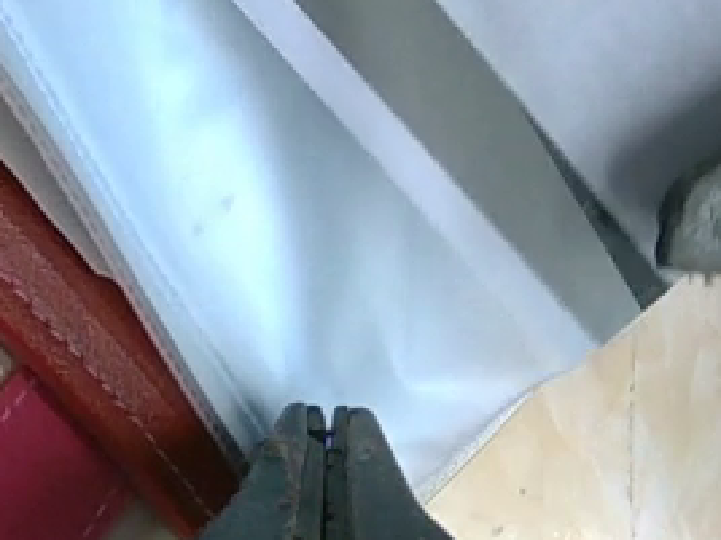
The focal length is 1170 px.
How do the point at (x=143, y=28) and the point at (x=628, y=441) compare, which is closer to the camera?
the point at (x=143, y=28)
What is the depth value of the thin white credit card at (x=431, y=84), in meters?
around 0.143 m
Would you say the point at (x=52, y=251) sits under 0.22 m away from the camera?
yes
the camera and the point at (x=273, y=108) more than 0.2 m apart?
no
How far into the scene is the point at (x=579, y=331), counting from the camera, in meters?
around 0.158 m
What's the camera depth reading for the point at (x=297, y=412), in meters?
around 0.139 m
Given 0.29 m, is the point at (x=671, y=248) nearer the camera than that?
yes
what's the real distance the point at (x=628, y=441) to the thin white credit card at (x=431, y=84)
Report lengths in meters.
around 0.114 m
